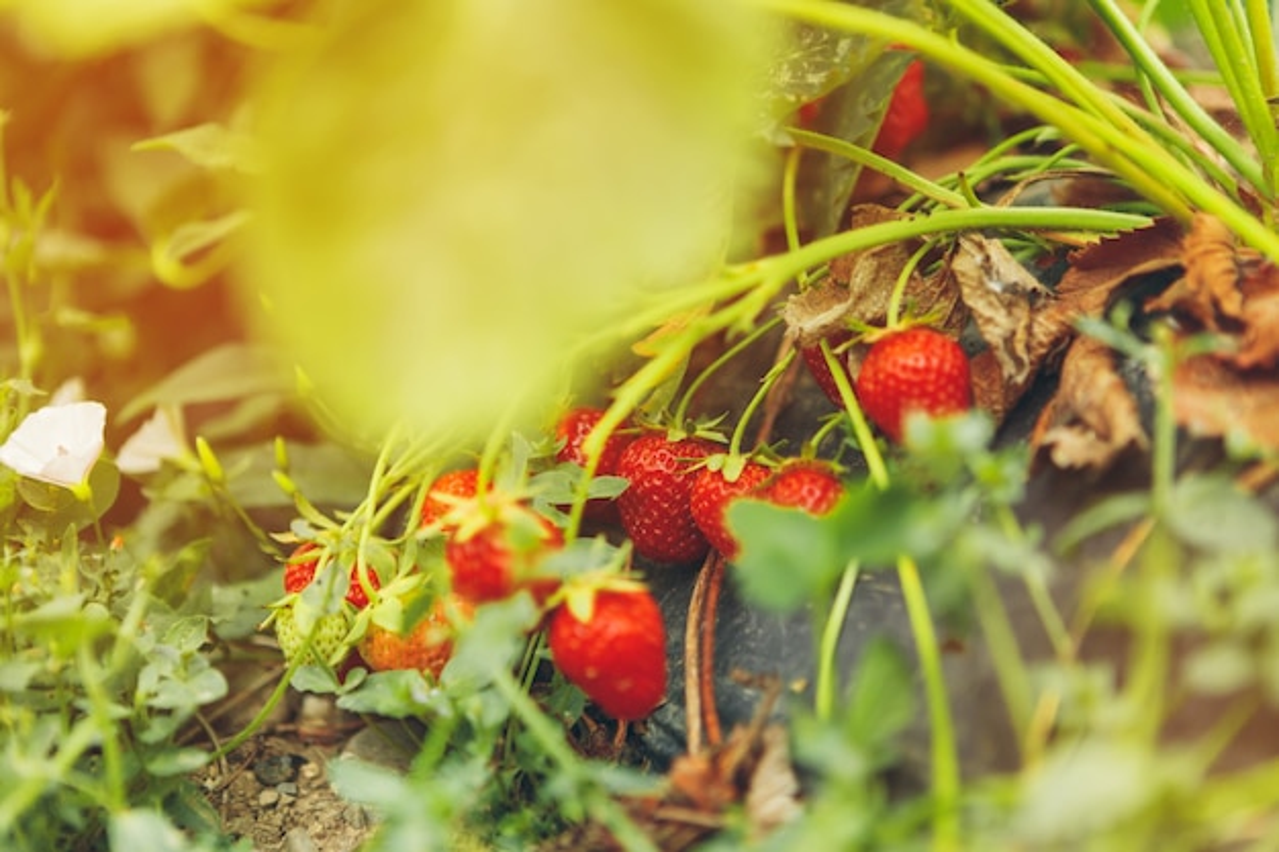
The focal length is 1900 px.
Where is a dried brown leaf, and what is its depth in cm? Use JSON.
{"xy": [1002, 303], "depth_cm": 47.2}
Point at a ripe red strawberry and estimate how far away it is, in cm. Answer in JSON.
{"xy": [662, 497], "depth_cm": 49.6}
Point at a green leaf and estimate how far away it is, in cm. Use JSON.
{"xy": [215, 379], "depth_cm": 62.4}
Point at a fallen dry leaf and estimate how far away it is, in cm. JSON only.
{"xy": [869, 289], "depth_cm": 49.2}
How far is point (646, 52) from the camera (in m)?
0.380
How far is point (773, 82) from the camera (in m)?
0.515
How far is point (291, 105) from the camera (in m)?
0.384
